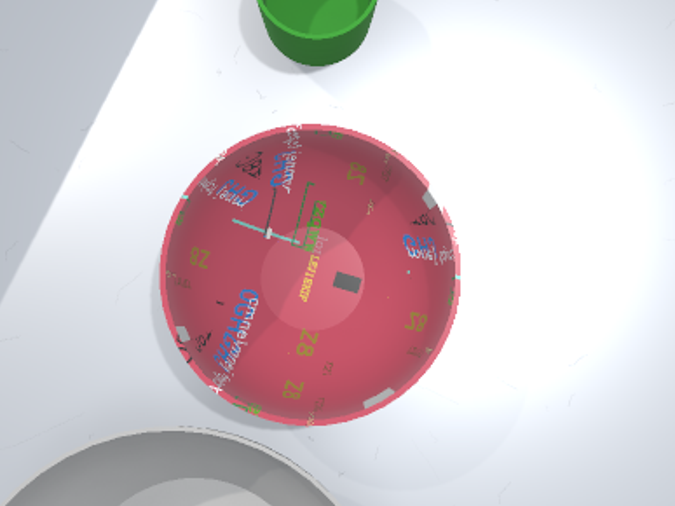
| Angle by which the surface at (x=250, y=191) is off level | 57 degrees |
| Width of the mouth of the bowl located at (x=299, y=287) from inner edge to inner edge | 11 cm |
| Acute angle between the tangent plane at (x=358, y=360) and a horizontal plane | 49 degrees |
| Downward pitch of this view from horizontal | 86 degrees |
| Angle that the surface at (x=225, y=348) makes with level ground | 60 degrees |
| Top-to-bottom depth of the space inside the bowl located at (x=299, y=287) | 6 cm |
